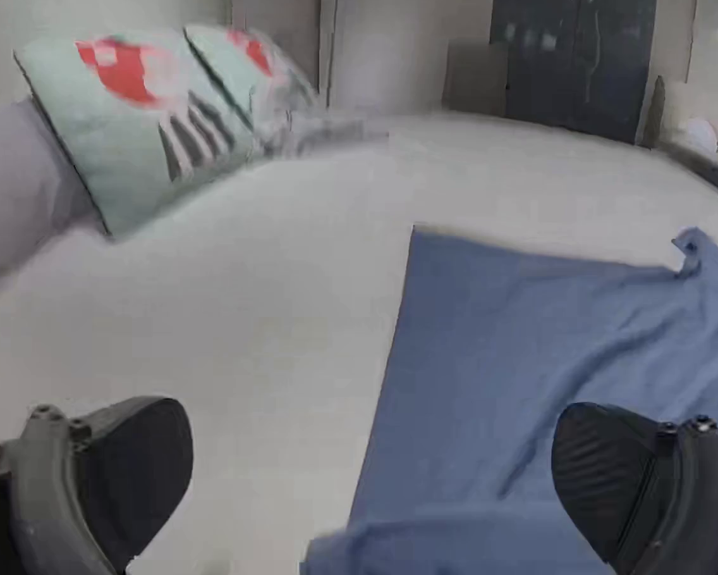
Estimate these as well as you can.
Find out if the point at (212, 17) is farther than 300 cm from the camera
nope
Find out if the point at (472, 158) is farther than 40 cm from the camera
yep
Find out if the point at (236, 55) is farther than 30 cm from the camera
yep
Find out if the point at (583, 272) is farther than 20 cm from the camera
yep
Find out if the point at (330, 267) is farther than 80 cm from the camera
nope
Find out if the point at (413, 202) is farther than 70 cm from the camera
nope
